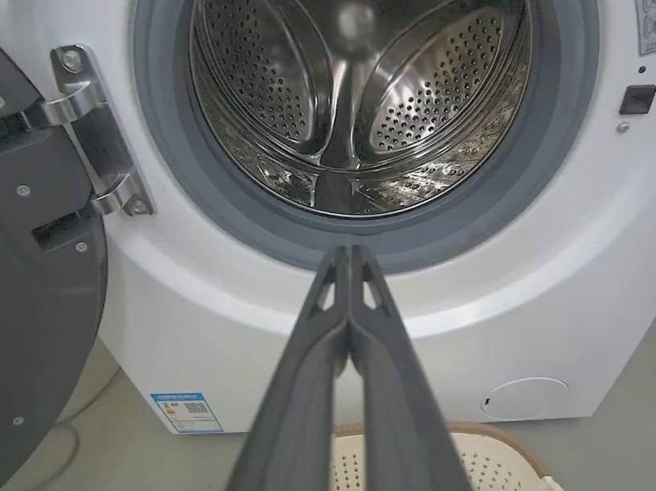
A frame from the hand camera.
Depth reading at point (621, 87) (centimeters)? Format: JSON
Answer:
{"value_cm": 26.8}
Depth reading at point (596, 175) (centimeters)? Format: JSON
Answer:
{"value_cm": 31.5}
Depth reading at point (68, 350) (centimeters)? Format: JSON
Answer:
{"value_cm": 33.3}
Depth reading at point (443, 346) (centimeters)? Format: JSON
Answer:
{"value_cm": 43.4}
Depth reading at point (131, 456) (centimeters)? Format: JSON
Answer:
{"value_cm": 61.2}
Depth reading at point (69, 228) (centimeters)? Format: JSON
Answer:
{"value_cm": 30.4}
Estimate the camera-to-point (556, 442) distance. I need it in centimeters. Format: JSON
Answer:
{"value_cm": 53.9}
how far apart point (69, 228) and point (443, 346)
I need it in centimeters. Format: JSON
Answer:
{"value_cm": 36.9}
